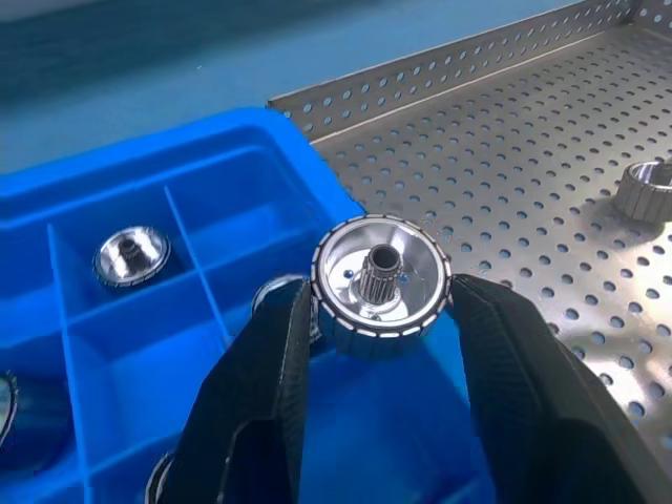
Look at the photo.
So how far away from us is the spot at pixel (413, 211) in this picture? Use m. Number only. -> 0.247
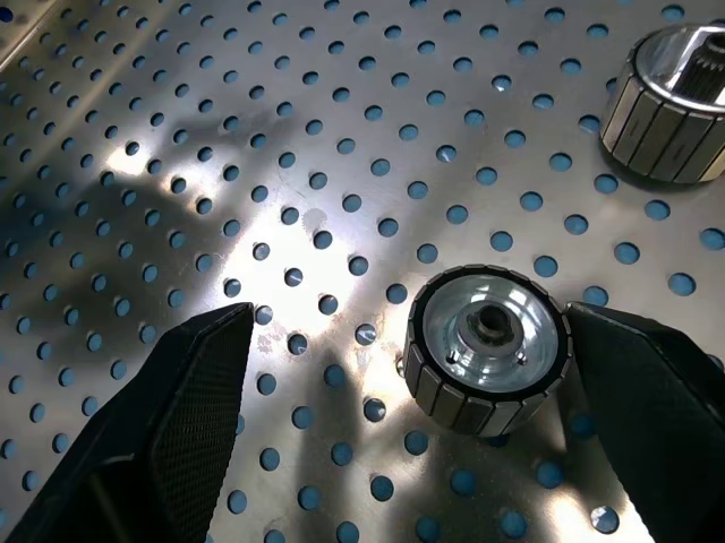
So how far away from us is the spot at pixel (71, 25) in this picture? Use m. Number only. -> 0.208
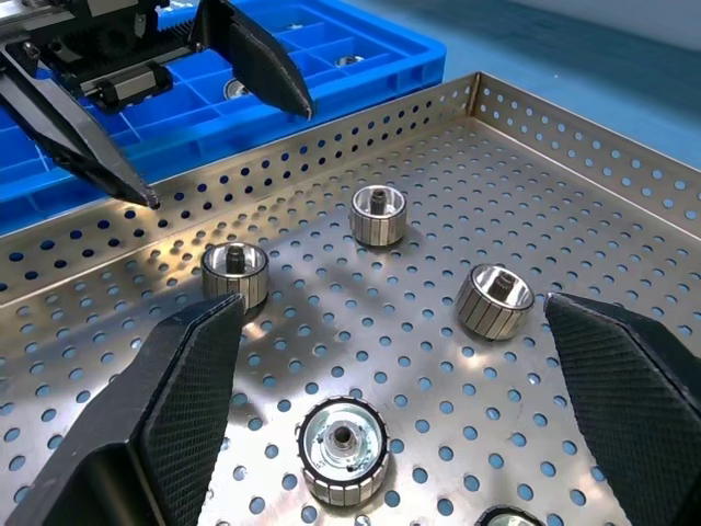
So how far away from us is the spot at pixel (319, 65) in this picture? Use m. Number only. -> 0.385
